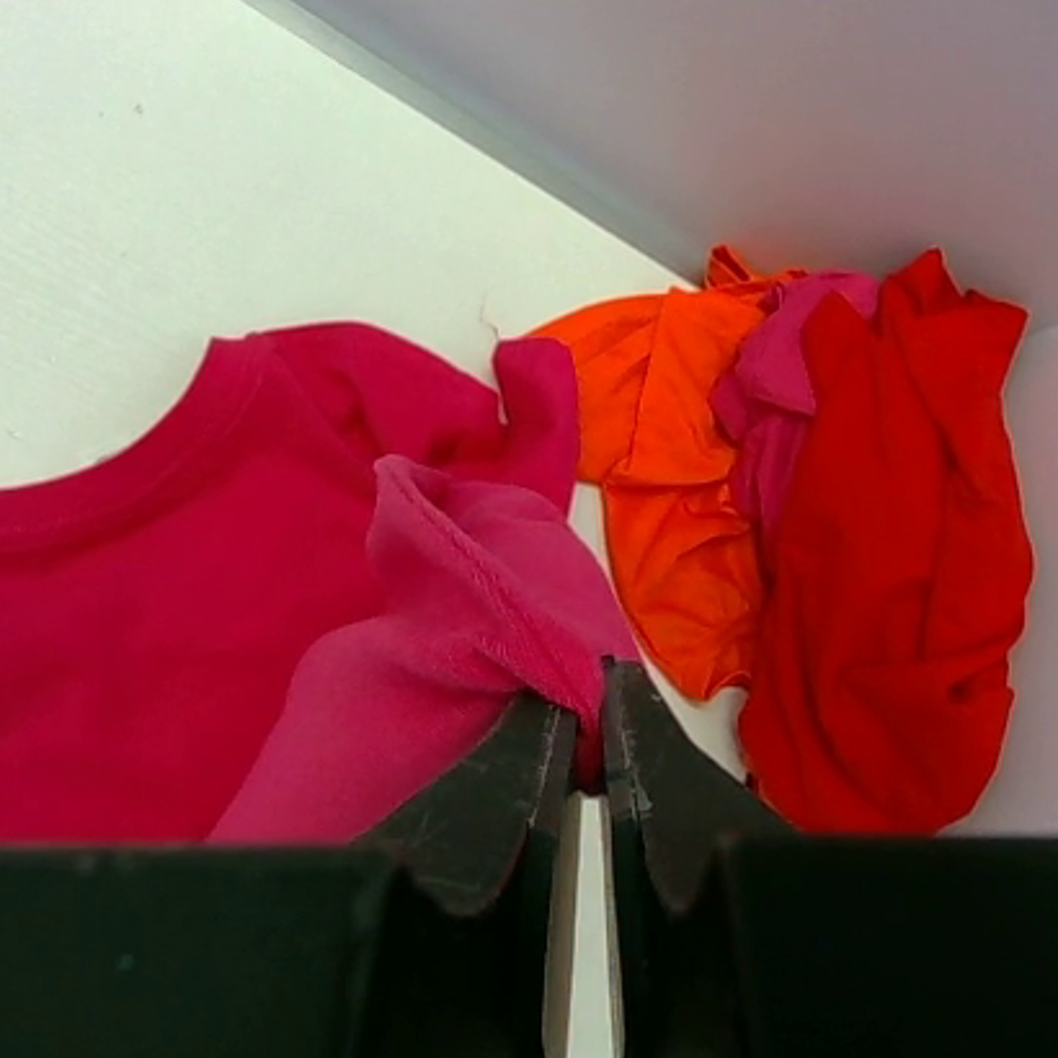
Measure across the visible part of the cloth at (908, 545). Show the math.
Real size ≈ 13.0 cm
Edge pixels: (781, 524), (1030, 567)
Size in pixels = √((1030 − 781)² + (567 − 524)²) = 253 px
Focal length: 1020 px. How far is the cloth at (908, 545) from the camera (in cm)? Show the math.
Depth = focal length × real size ÷ size in pixels = 1020 × 13.0 ÷ 253 = 52.4 cm
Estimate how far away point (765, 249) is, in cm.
64.7
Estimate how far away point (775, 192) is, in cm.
60.1
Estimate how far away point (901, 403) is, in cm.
53.5
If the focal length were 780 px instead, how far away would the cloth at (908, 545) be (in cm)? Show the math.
Depth = focal length × real size ÷ size in pixels = 780 × 13.0 ÷ 253 = 40.1 cm
